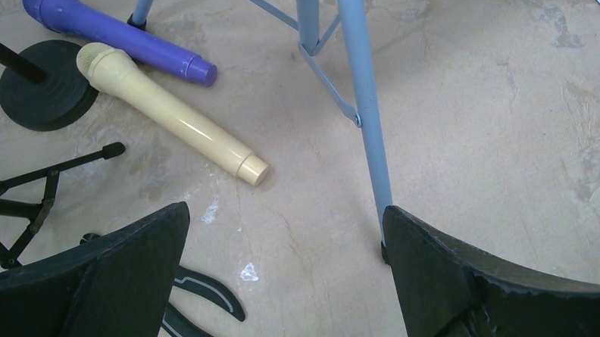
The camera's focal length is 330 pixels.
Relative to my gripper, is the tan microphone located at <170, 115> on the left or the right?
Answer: Left.
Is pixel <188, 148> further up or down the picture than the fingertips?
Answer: Up.
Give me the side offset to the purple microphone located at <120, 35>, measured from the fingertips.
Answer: 0.190 m left.
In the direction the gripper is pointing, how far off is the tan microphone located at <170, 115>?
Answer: Roughly 0.164 m.
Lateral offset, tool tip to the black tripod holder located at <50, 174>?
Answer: 0.220 m left.
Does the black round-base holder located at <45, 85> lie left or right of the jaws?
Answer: Left.
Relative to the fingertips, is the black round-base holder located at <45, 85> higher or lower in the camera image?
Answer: Higher.
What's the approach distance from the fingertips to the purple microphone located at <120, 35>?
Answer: Roughly 0.253 m.
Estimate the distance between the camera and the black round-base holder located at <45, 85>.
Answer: Roughly 0.355 m.
